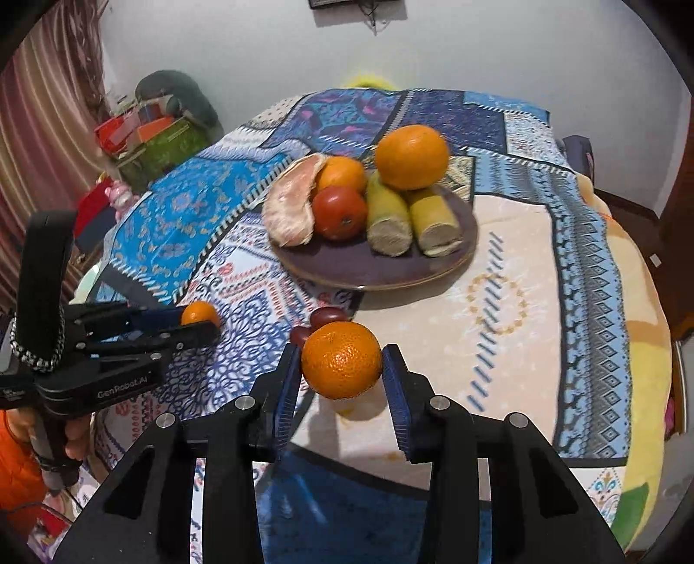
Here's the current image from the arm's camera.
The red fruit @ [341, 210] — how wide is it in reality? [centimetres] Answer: 4
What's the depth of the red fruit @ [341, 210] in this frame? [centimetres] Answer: 21
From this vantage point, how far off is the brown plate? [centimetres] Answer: 21
